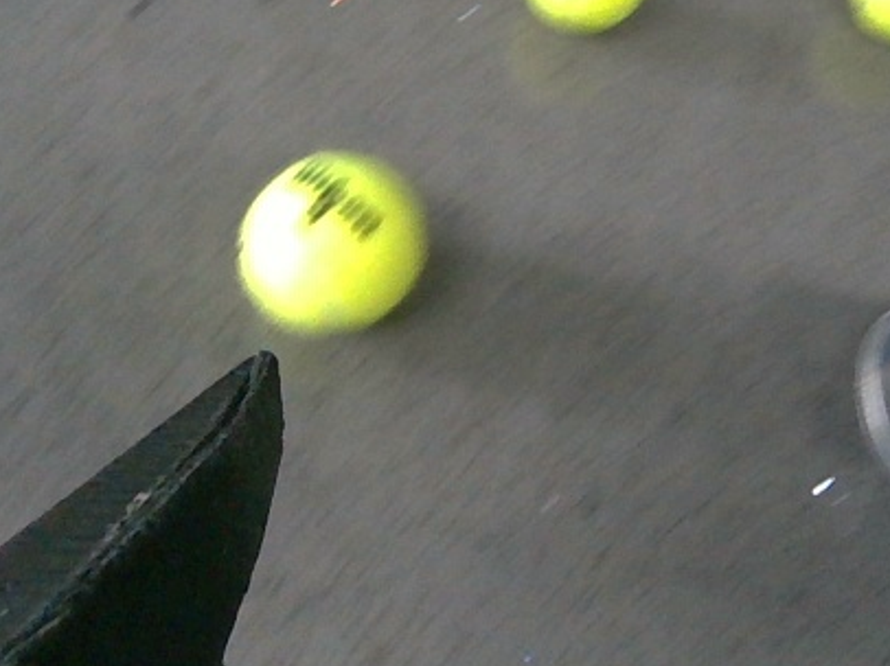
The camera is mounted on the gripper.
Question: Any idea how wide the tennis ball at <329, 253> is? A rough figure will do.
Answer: 7 centimeters

